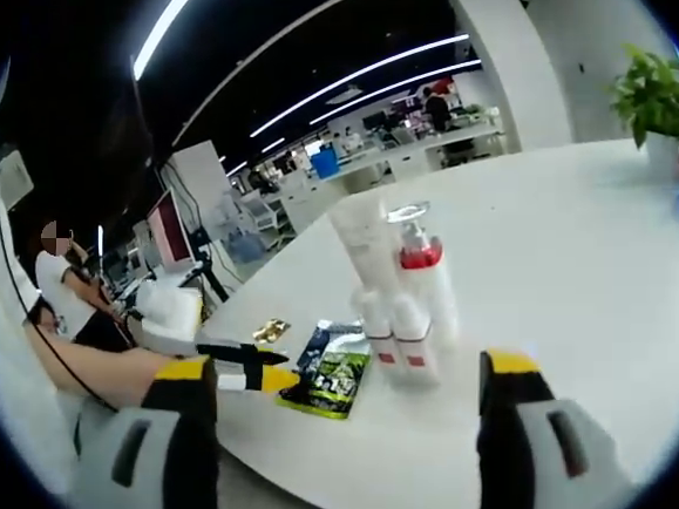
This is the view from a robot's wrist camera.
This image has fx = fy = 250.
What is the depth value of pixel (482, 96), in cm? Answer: 369.3
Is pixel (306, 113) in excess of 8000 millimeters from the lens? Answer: no
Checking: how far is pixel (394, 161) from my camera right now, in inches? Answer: 89.5
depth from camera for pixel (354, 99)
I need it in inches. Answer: 185.9
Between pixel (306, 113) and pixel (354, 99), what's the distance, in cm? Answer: 114.2
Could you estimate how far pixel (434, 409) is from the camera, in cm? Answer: 18.9
